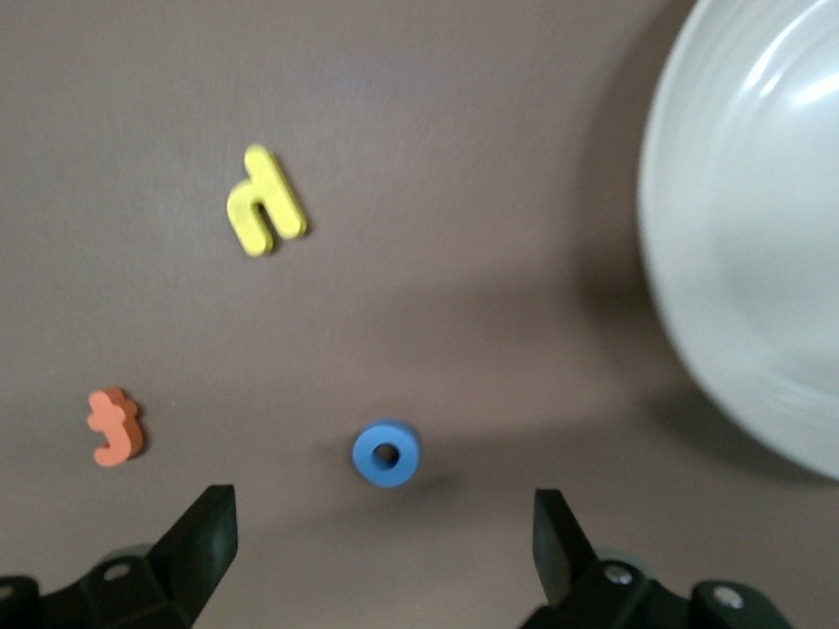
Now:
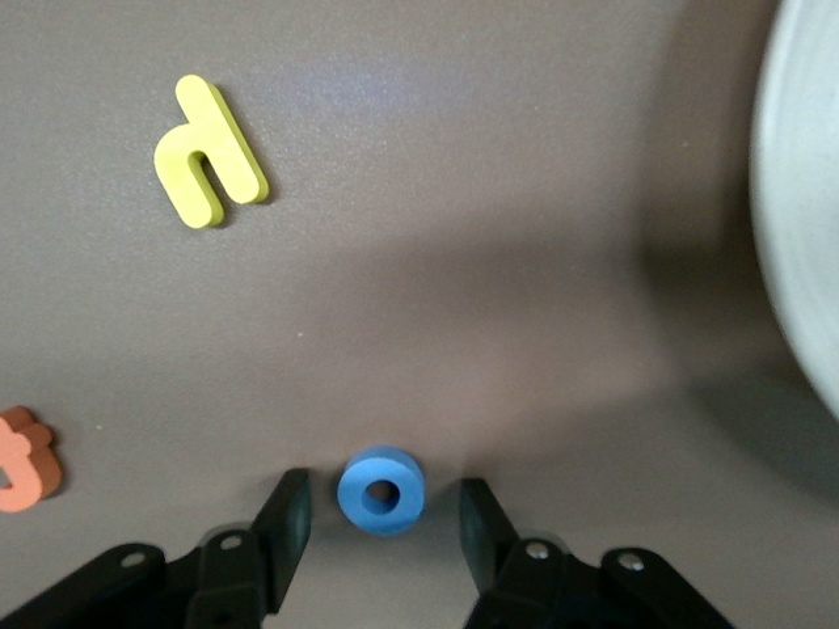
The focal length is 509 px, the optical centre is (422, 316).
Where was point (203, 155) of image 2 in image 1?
[261, 202]
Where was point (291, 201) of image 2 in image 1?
[322, 235]
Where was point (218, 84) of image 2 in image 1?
[274, 152]
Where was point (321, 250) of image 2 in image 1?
[344, 272]
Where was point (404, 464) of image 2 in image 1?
[404, 432]
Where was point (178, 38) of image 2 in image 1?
[245, 120]
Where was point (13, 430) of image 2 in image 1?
[112, 403]
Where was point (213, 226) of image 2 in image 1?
[265, 253]
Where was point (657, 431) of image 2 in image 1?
[593, 409]
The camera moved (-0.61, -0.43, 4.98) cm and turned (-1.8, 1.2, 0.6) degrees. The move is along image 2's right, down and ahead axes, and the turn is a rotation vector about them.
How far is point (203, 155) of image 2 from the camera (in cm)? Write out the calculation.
Match in image 1: (261, 202)
Lens distortion: small
Corrected for the turn = (261, 202) rotated by (1.8, -1.2, -0.6) degrees = (247, 186)
Shift in x = 247 − 203 = 44 px
Pixels from centre = 247 − 422 = -175 px
Depth = (focal length × move right − pixels from centre × move ahead) / shift = (509 × (-0.61) − (-175) × 4.98) / 44 = (-310.49 − (-871.5)) / 44 = 561.01 / 44 = 12.8 cm
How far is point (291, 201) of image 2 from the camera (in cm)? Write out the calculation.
Match in image 1: (322, 235)
Lens distortion: small
Corrected for the turn = (322, 235) rotated by (1.8, -1.2, -0.6) degrees = (309, 219)
Shift in x = 309 − 291 = 18 px
Pixels from centre = 309 − 422 = -113 px
Depth = (focal length × move right − pixels from centre × move ahead) / shift = (509 × (-0.61) − (-113) × 4.98) / 18 = (-310.49 − (-562.74)) / 18 = 252.25 / 18 = 14.0 cm
